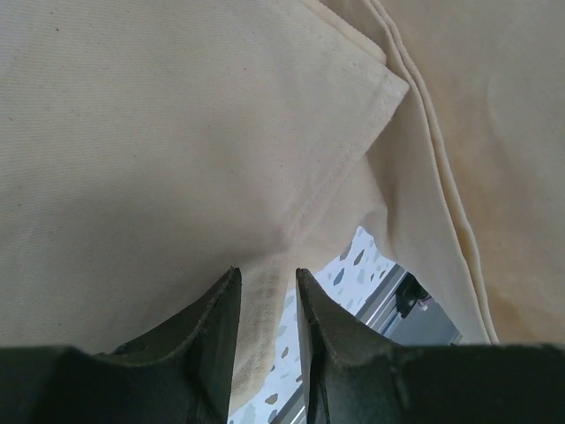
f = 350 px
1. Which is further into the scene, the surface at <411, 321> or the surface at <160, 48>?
the surface at <411, 321>
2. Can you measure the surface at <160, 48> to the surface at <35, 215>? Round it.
3 inches
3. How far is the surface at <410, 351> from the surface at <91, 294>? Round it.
5 inches
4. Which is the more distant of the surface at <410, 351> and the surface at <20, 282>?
the surface at <20, 282>
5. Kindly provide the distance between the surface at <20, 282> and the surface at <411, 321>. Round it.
21 inches
